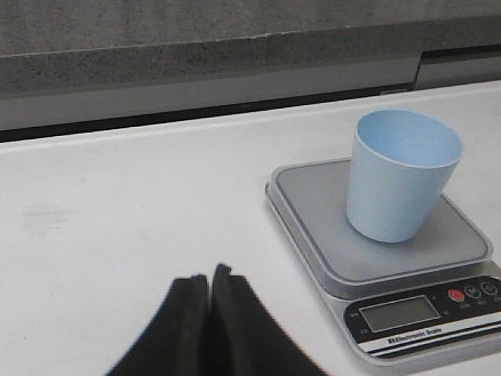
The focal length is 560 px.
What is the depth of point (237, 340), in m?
0.09
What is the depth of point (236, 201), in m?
0.53
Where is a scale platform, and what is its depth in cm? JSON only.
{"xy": [424, 295], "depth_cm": 41.6}
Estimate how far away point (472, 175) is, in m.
0.57
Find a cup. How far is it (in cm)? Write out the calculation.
Position in the image: (406, 152)
Edges: (380, 240), (416, 113)
Size in the image = sqrt((416 - 380)**2 + (240 - 113)**2) = 132 px
Physical size ~ 10.1 cm
Depth = focal length * physical size / size in the image = 560 * 10.1 / 132 = 42.8 cm
